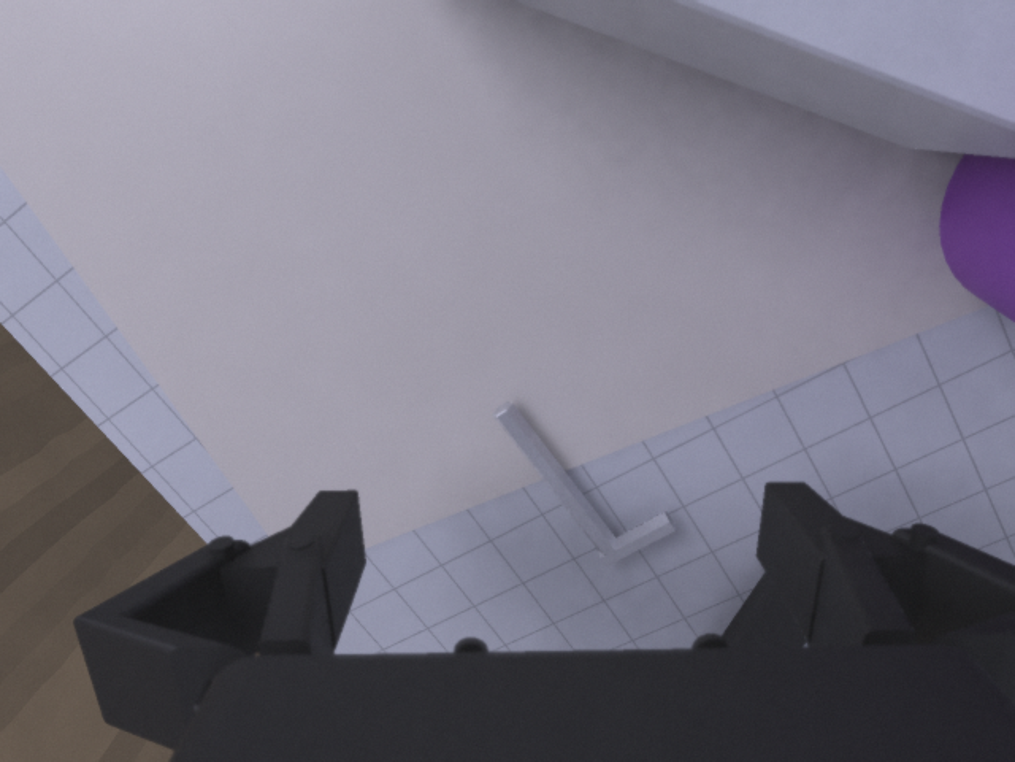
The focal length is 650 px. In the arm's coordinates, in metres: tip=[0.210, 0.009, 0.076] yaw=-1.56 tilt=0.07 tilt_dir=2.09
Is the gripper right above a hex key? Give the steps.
Hex key: at (574, 497)
Going straight down, the gripper lands at: (558, 439)
Offset right in the picture ≈ 0.005 m
Offset up in the picture ≈ -0.016 m
Picture right, in the arm's axes = (cos(yaw), sin(yaw)) = (cos(-1.56), sin(-1.56)) = (0.011, -1.000)
Picture up, in the arm's axes = (-sin(yaw), cos(yaw)) = (1.000, 0.011)
Move = offset right × picture right + offset up × picture up = 0.005 × (0.011, -1.000) + (-0.016) × (1.000, 0.011) = (-0.016, -0.005) m
New position = tip + move = (0.210, 0.009) + (-0.016, -0.005) = (0.194, 0.004) m
Distance to move = √((-0.016)² + (-0.005)²) = 0.017 m
Lined up (within 0.02 m)? 0.017 < 0.02, so yes
